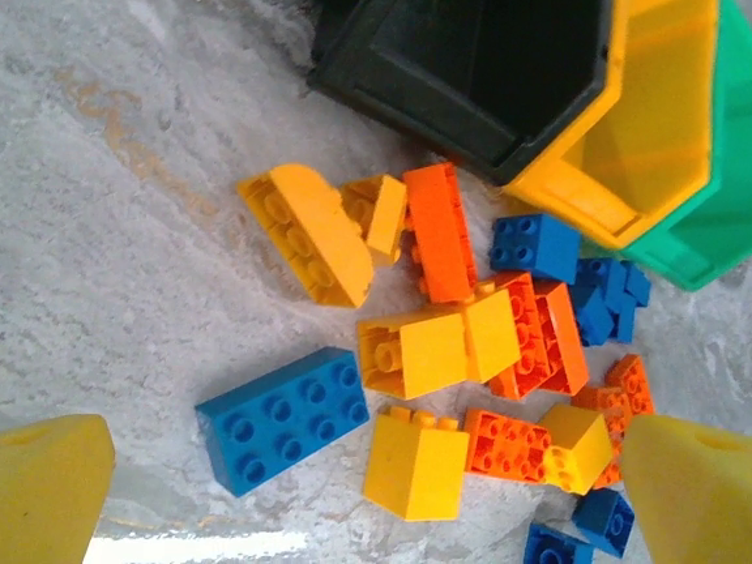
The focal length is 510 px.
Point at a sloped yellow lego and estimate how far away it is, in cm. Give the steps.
Position in the image: (418, 452)
Endpoints: (407, 520), (427, 412)
Apparent size = √((427 - 407)² + (520 - 412)²) = 110 px
Real size ≈ 4.5 cm
Distance from the camera = focal length · real size / apparent size = 510 · 4.5 / 110 = 20.9 cm
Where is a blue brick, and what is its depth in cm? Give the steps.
Position in the image: (603, 517)
Endpoints: (577, 507), (631, 530)
Apparent size = √((631 - 577)² + (530 - 507)²) = 59 px
Real size ≈ 3.9 cm
Distance from the camera = focal length · real size / apparent size = 510 · 3.9 / 59 = 33.7 cm
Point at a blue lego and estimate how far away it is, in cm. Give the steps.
Position in the image: (272, 421)
Endpoints: (209, 454), (361, 385)
Apparent size = √((361 - 209)² + (454 - 385)²) = 167 px
Real size ≈ 6.5 cm
Distance from the camera = focal length · real size / apparent size = 510 · 6.5 / 167 = 19.9 cm
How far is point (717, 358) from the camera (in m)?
0.500
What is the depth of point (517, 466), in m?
0.272
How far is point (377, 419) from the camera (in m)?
0.244
